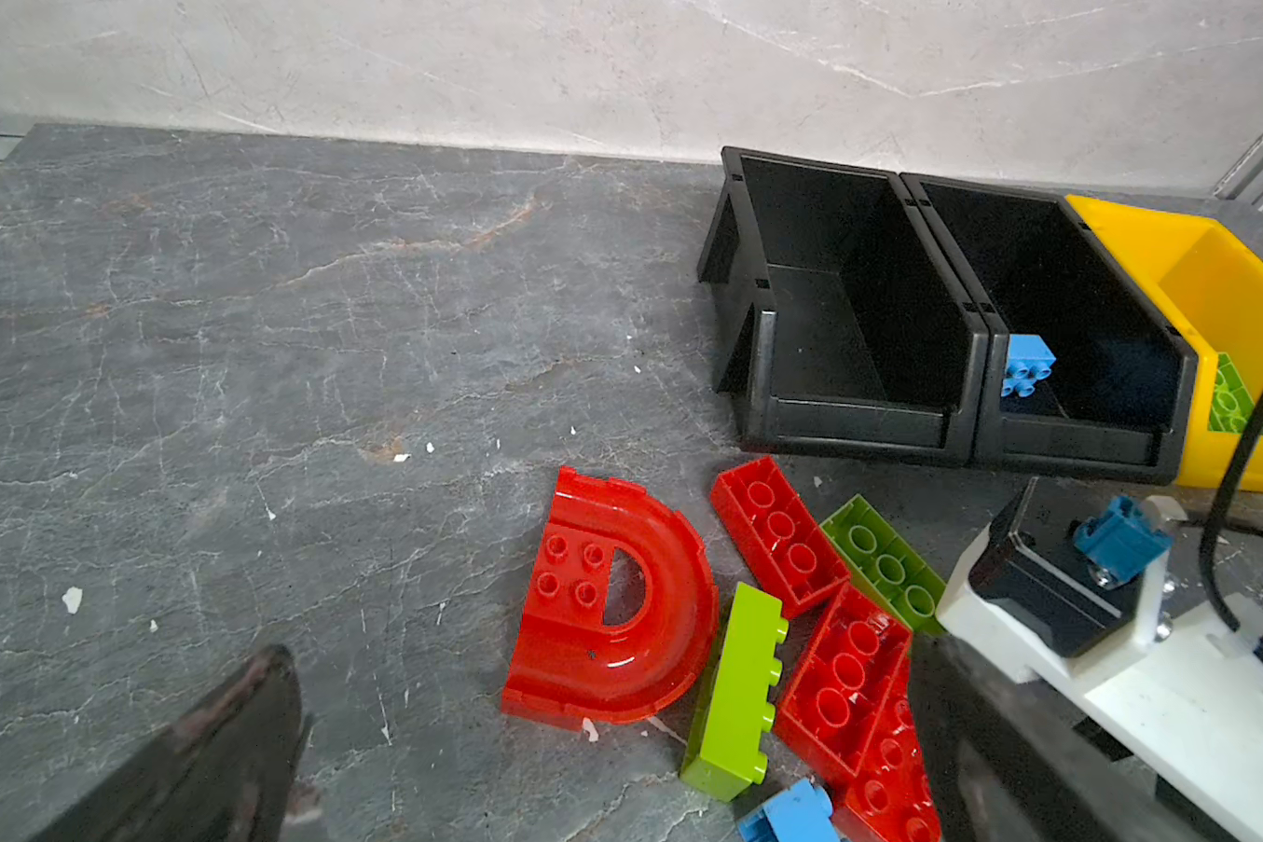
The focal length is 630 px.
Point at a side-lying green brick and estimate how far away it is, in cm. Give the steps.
Pixel: (735, 694)
Endpoints: (700, 684), (768, 700)
Apparent span = √((768 − 700)² + (700 − 684)²) = 70 px
True span ≈ 2.5 cm
Depth = focal length × true span / apparent span = 630 × 2.5 / 70 = 22.5 cm
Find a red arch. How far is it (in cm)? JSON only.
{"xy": [610, 607], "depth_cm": 26.9}
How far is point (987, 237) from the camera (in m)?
0.437
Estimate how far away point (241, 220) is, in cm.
40.1
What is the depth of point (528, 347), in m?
0.367
